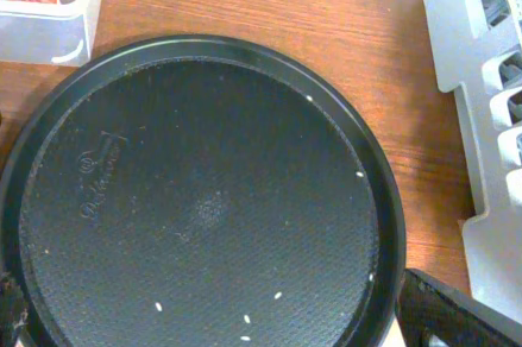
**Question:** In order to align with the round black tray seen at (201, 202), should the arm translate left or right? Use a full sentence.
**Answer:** Horizontally, the round black tray seen at (201, 202) is offset from the gripper to the left.

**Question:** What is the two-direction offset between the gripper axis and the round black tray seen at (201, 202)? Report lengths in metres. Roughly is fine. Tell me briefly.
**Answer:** Move 0.01 m left and 0.12 m down.

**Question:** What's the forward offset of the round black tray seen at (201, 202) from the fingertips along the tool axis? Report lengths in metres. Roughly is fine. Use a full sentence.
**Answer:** The forward distance from the fingertips along the gripper's pointing direction to the round black tray seen at (201, 202) is 0.23 m.

